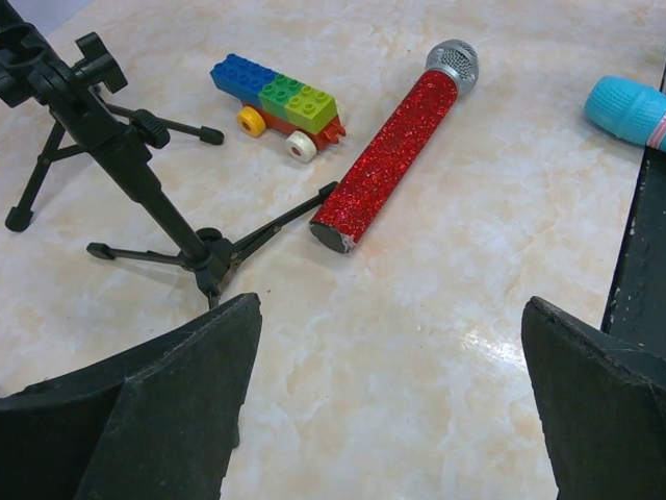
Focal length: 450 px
For the fingertips to be even with the tripod at pixel (27, 73), the arm must advance 104 millimeters.
The camera sees the small multicoloured toy at pixel (291, 108) at a depth of 384 millimeters.
The glittery red microphone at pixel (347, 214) is located 194 millimeters from the end effector's fingertips.
With respect to the gripper tips, the lateral displacement of the small multicoloured toy at pixel (291, 108) is 81 millimeters to the left.
From the hand's current position, the tripod at pixel (27, 73) is to the left.
